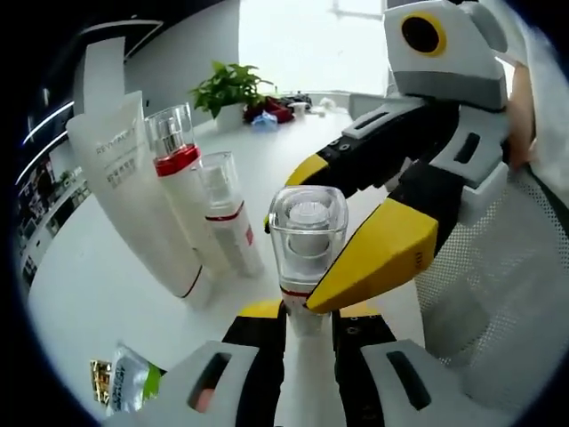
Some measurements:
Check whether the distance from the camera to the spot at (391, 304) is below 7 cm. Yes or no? No
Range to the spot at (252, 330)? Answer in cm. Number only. 7.3
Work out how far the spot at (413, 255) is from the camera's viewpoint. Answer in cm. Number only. 4.8
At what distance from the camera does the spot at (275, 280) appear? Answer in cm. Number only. 18.0
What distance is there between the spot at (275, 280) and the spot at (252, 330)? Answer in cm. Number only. 10.7
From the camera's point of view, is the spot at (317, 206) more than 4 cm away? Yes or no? Yes
